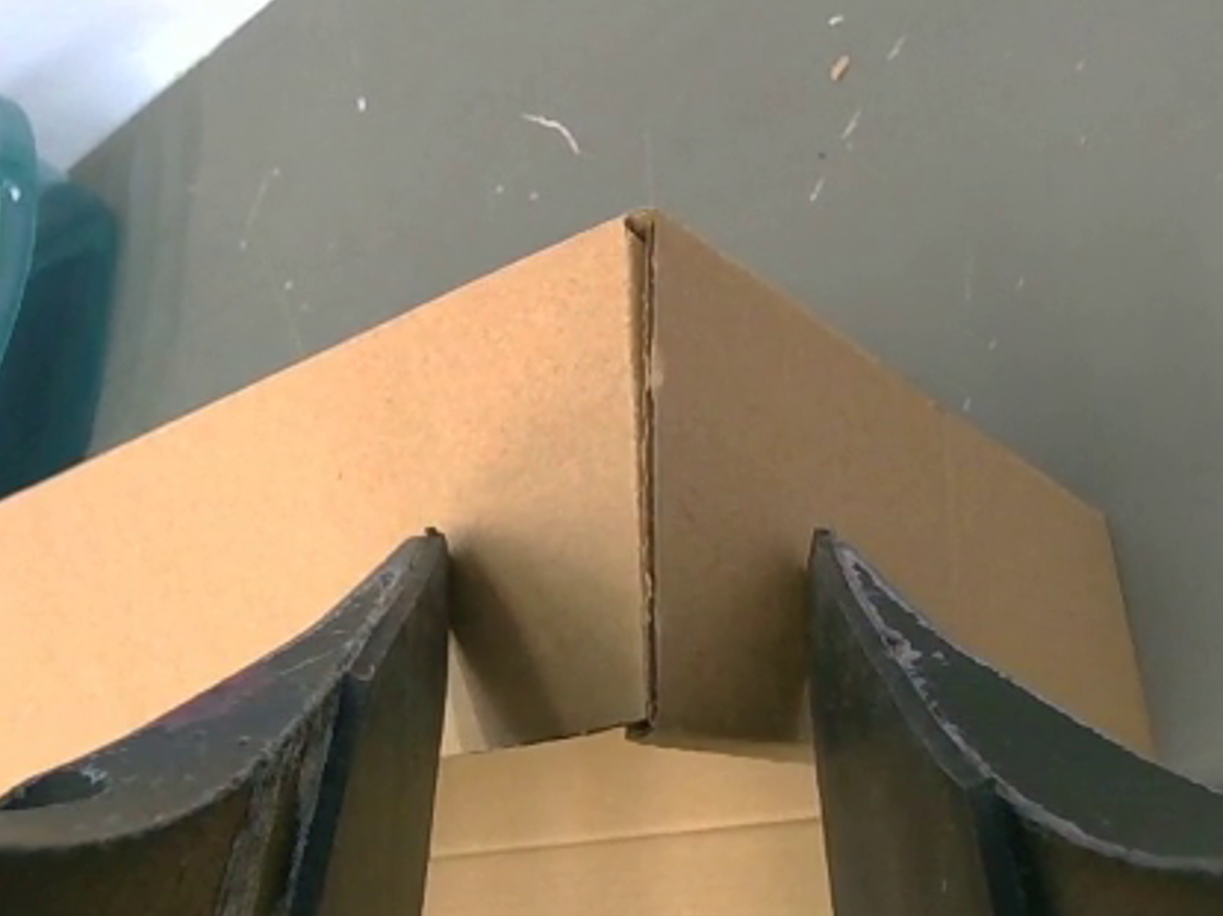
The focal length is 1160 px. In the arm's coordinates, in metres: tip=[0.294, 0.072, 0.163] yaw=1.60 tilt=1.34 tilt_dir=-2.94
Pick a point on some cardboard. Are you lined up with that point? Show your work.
Cardboard: at (626, 428)
Where the gripper would land, going straight down: (640, 564)
Gap right in the picture ≈ 0.011 m
Gap up in the picture ≈ 0.010 m
Picture right, in the arm's axes = (cos(yaw), sin(yaw)) = (cos(1.60), sin(1.60)) = (-0.029, 1.000)
Picture up, in the arm's axes = (-sin(yaw), cos(yaw)) = (-1.000, -0.029)
Move = gap right · picture right + gap up · picture up = 0.011 · (-0.029, 1.000) + 0.010 · (-1.000, -0.029) = (-0.010, 0.011) m
Goal = tip + move = (0.294, 0.072) + (-0.010, 0.011) = (0.284, 0.083) m
Distance to move = √((-0.010)² + 0.011²) = 0.015 m
Lined up (within 0.02 m)? 0.015 < 0.02, so yes
